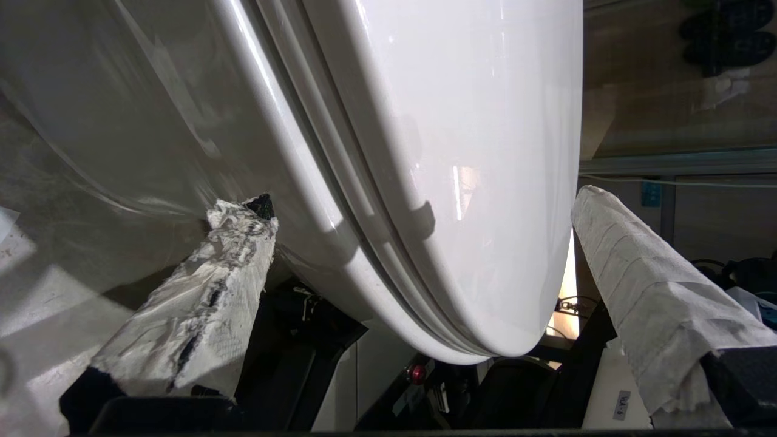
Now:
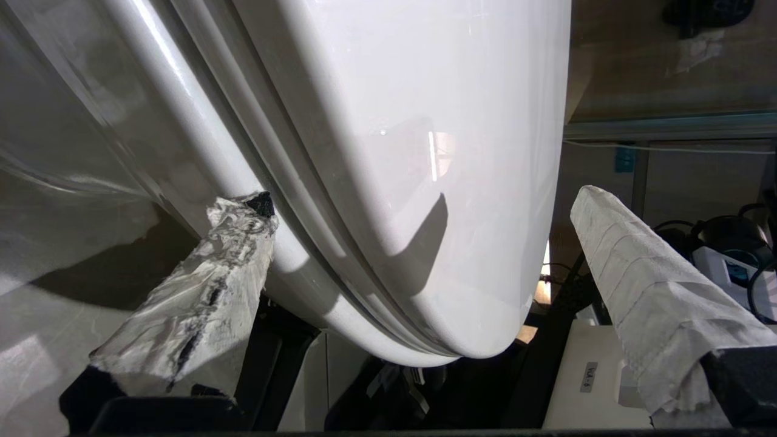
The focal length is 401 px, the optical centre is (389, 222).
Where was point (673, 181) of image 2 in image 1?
[702, 216]
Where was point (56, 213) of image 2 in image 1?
[122, 231]
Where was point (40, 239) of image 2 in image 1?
[108, 253]
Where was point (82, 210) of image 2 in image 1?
[144, 229]
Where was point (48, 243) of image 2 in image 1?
[114, 257]
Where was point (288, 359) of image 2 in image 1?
[320, 369]
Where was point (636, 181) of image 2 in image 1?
[664, 216]
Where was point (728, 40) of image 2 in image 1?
[754, 78]
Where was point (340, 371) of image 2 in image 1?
[368, 386]
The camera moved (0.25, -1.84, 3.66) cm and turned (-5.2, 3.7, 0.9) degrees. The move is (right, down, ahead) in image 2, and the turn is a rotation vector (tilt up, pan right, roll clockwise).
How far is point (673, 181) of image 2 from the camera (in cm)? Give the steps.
Same point in image 1: (702, 216)
Lens distortion: small
Without the rotation = (702, 216) rotated by (5.2, -3.7, -0.9) degrees = (664, 176)
Parallax in x = 664 - 673 = -9 px, too small to triangulate
Depth ≈ 108.4 cm
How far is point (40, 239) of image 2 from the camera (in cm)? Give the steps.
Same point in image 1: (108, 253)
Lens distortion: small
Without the rotation = (108, 253) rotated by (5.2, -3.7, -0.9) degrees = (69, 222)
Parallax in x = 69 - 40 = 29 px
Pixels from centre = 69 - 389 = -320 px
Depth = (focal length · move right - pixels from centre · move ahead) / parallax = (401 · 0.25 - (-320) · 3.66) / 29 = (100.25 - (-1171.2)) / 29 = 1271.45 / 29 = 43.8 cm
